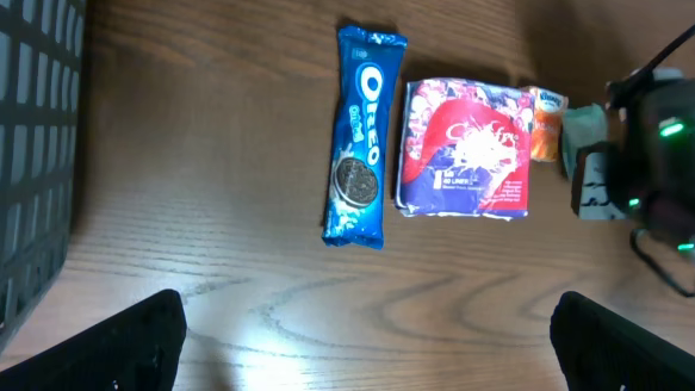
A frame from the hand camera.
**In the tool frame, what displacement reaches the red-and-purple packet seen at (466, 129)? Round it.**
9 centimeters right, 4 centimeters down, 25 centimeters forward

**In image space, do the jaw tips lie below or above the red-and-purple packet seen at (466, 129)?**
Below

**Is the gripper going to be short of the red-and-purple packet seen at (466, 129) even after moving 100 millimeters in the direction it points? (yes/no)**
Yes

